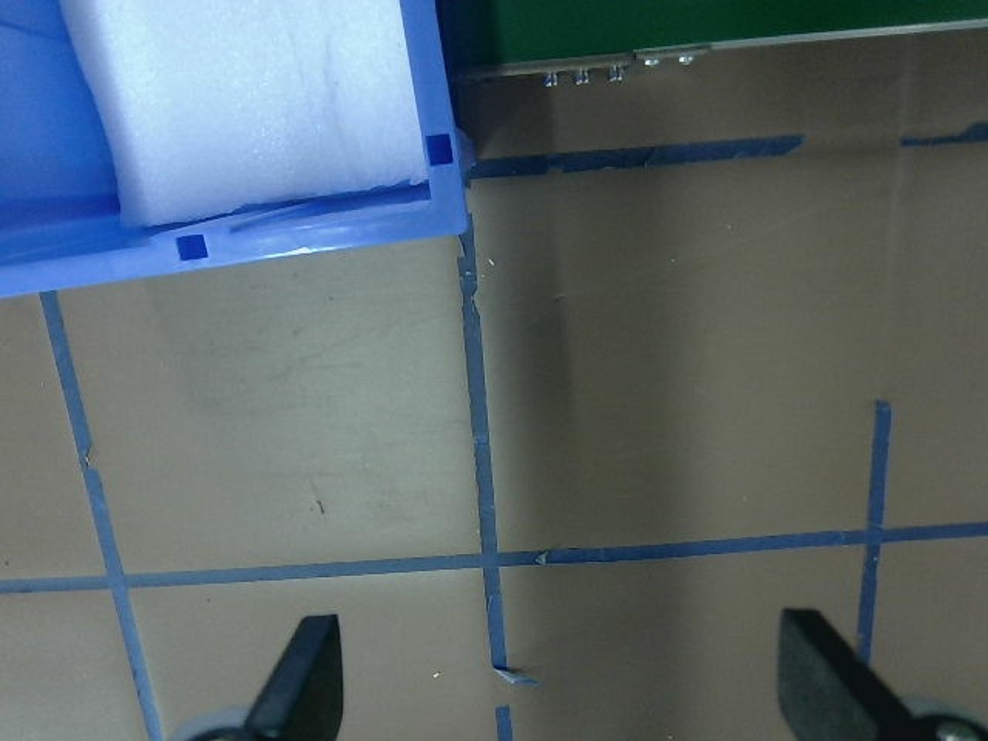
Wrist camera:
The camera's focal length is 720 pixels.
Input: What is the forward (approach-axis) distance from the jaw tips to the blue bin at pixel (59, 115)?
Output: 7 in
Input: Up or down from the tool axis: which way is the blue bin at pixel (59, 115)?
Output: up
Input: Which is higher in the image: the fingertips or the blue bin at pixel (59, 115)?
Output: the blue bin at pixel (59, 115)
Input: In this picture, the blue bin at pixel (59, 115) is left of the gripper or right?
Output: left
